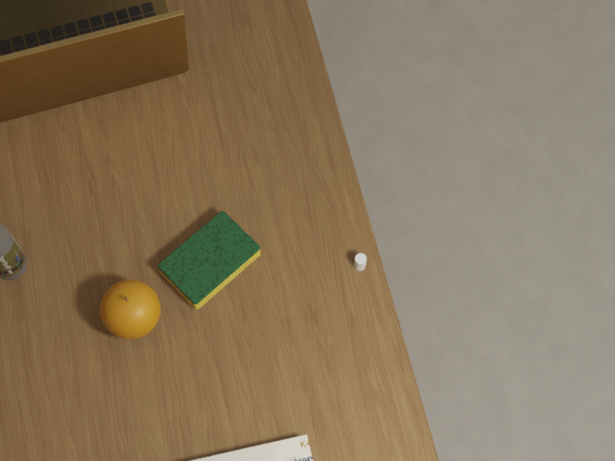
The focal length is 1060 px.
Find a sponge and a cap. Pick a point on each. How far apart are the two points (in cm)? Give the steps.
Sponge: at (209, 260), depth ≈ 135.8 cm
Cap: at (360, 262), depth ≈ 136.2 cm
Difference across the image ≈ 19.4 cm
Depth difference = 136.2 - 135.8 = 0.4 cm
Total distance = √(difference across the image² + depth difference²) = √(19.4² + 0.4²) = 19.4 cm
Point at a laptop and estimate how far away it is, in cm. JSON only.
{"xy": [85, 54], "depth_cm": 133.2}
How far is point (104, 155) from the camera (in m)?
1.445
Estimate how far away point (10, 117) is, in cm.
145.6
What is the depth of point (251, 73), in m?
1.502
